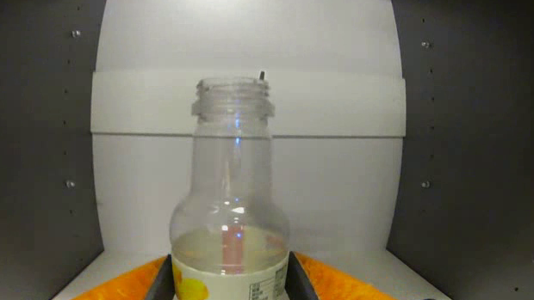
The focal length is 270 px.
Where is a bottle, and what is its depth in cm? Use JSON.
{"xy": [229, 254], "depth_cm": 10.1}
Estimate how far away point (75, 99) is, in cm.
21.6
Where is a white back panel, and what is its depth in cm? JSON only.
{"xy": [250, 31], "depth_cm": 25.0}
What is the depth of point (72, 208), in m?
0.210
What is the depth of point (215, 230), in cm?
10.4
